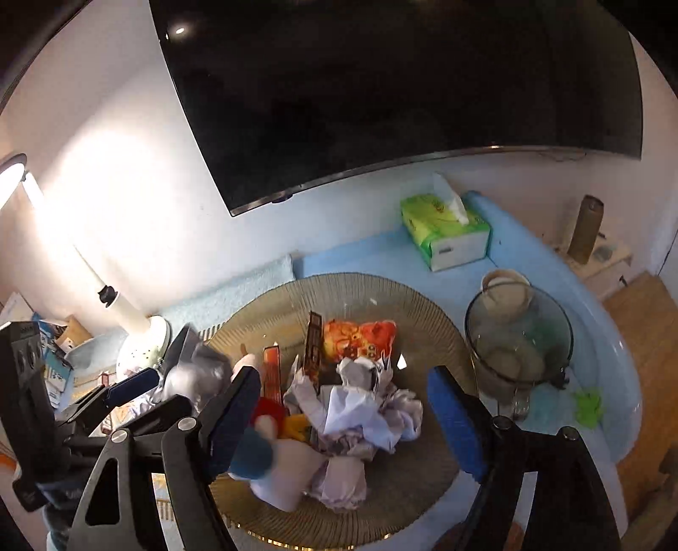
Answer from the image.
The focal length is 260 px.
Q: Which has the larger depth value, the snack packet @ (360, 338) or the green tissue box @ (445, 232)?
A: The green tissue box
Q: Is distance camera to the wall TV @ (382, 84) smaller than 40 cm?
A: Yep
Q: Relative to the camera, is pixel (411, 245) farther off than pixel (195, 118)?
A: Yep
Q: How distant is the snack packet @ (360, 338) from the wall TV @ (382, 84)?
A: 27.2 cm
Q: which is nearer, pixel (273, 352) or pixel (150, 313)
A: Pixel (273, 352)
